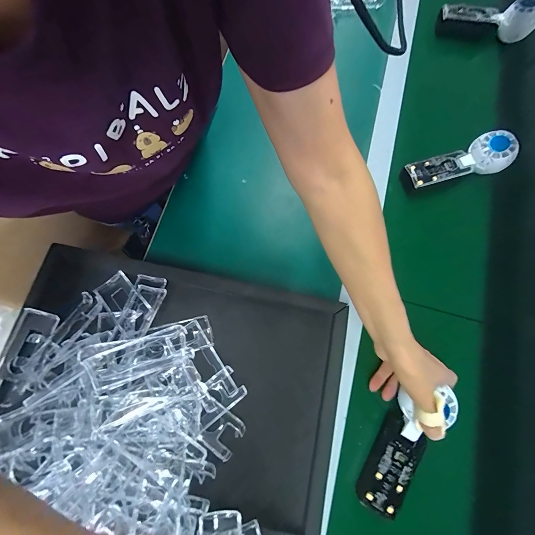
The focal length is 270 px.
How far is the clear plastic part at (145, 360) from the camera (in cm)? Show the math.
Opposite edges: (81, 375), (212, 344)
Real span ≈ 16.5 cm
Span in pixels = √((212 - 81)² + (375 - 344)²) = 135 px
Distance from the camera = focal length × real span / span in pixels = 270 × 16.5 / 135 = 33.0 cm
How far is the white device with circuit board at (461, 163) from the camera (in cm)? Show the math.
Opposite edges: (412, 184), (518, 142)
Real span ≈ 17.9 cm
Span in pixels = √((518 - 412)² + (184 - 142)²) = 114 px
Distance from the camera = focal length × real span / span in pixels = 270 × 17.9 / 114 = 42.4 cm
